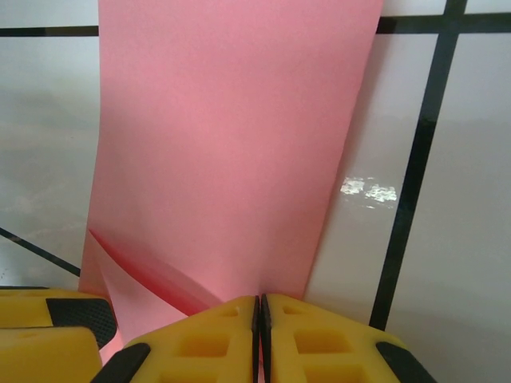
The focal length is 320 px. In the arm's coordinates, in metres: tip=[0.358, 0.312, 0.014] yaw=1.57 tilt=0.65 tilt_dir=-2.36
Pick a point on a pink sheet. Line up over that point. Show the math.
Pink sheet: pixel (229, 95)
Spot straight below the gripper: (265, 308)
Error right in the picture: about -0.008 m
Error up in the picture: about 0.064 m
Picture right, in the arm's axes = (cos(yaw), sin(yaw)) = (cos(1.57), sin(1.57)) = (0.001, 1.000)
Picture up, in the arm's axes = (-sin(yaw), cos(yaw)) = (-1.000, 0.001)
Move = error right * picture right + error up * picture up = -0.008 * (0.001, 1.000) + 0.064 * (-1.000, 0.001) = (-0.064, -0.008) m
New position = tip + move = (0.358, 0.312) + (-0.064, -0.008) = (0.294, 0.304) m
Distance to move = sqrt((-0.064)^2 + (-0.008)^2) = 0.064 m
Lined up already (within 0.02 m)? 0.064 >= 0.02, so no
